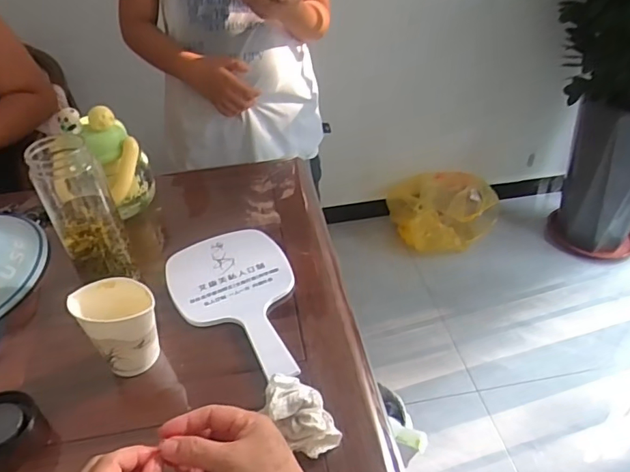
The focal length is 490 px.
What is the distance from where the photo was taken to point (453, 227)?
1735 mm

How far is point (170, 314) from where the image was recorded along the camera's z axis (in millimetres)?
578

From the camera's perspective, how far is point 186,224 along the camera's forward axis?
4.220 ft

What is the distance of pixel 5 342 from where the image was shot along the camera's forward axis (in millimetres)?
555

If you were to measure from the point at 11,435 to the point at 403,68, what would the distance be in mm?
1777

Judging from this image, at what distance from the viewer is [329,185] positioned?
238.4 centimetres

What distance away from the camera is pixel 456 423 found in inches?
47.80

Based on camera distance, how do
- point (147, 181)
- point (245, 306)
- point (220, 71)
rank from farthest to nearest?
point (220, 71) → point (147, 181) → point (245, 306)

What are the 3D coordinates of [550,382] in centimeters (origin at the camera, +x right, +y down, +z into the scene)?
(62.2, 38.9, 129.8)

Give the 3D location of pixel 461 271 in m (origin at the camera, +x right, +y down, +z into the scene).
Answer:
(0.485, 0.118, 1.624)

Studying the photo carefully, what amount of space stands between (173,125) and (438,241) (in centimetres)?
100.3

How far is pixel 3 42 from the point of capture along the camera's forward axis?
3.199 ft

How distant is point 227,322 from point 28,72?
809 mm

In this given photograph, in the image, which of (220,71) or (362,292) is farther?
(362,292)

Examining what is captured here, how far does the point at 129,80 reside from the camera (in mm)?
1827

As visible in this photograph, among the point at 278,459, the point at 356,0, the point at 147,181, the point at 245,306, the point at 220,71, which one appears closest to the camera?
the point at 278,459

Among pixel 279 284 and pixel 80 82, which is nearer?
pixel 279 284

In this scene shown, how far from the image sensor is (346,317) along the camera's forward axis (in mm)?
566

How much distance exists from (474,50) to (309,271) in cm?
130.9

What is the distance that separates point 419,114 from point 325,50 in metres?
0.491

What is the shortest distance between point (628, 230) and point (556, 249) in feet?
0.711

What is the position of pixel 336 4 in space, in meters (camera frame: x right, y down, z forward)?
(0.087, -0.924, 1.958)

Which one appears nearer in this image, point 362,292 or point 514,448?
point 514,448
